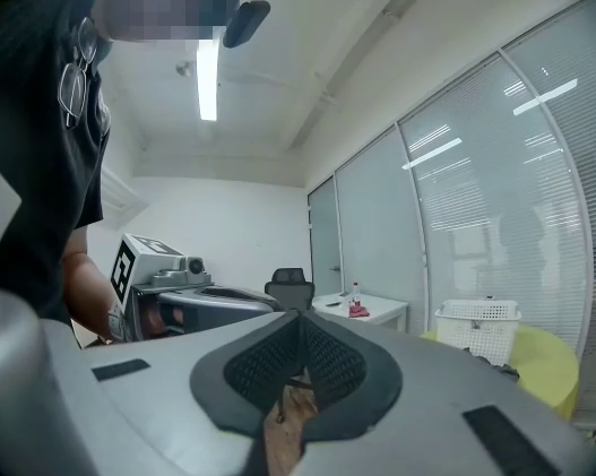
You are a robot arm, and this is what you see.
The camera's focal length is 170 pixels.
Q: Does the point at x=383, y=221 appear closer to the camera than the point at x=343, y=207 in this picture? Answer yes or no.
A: Yes
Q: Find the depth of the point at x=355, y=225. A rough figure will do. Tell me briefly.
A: 1.9 m, roughly.
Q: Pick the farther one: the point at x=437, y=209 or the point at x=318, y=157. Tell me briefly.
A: Looks like the point at x=318, y=157.
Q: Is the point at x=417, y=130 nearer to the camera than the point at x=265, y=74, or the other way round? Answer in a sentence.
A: The point at x=417, y=130 is nearer.
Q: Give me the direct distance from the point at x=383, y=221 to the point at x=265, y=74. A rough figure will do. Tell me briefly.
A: Somewhere around 2.3 m.
